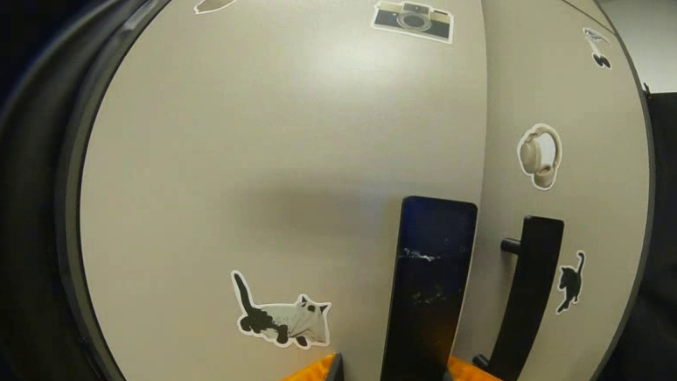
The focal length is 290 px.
1. The point at (315, 159) is less than 7 inches from camera, true?
A) Yes B) No
A) Yes
2. What's the distance from my viewpoint to the point at (415, 179)?
A) 8.3 inches B) 5.1 inches C) 13.5 inches D) 21.9 inches
B) 5.1 inches
3. What's the camera depth reading for the point at (303, 290)?
A) 3.2 inches B) 8.0 inches C) 5.1 inches
C) 5.1 inches
4. depth of the point at (166, 211)
A) 5.1 inches B) 2.4 inches C) 10.7 inches D) 22.7 inches
A) 5.1 inches
